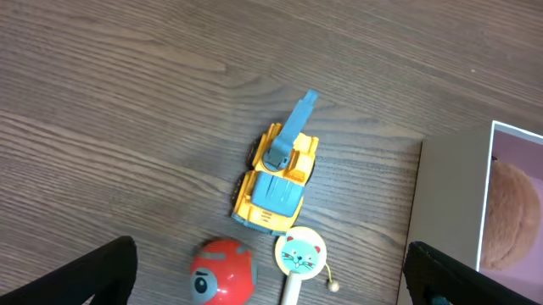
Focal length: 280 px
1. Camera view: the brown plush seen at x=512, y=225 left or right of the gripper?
Right.
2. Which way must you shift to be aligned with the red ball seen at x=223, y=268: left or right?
Left.
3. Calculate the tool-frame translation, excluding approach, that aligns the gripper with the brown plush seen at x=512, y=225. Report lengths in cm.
Right by 20.8 cm, down by 8.9 cm.
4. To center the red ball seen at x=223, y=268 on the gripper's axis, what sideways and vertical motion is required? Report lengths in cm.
Left by 3.9 cm, down by 10.7 cm.
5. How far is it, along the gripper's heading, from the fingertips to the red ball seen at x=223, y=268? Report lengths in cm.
8.6 cm.
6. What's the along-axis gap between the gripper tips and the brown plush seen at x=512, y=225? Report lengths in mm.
115 mm.
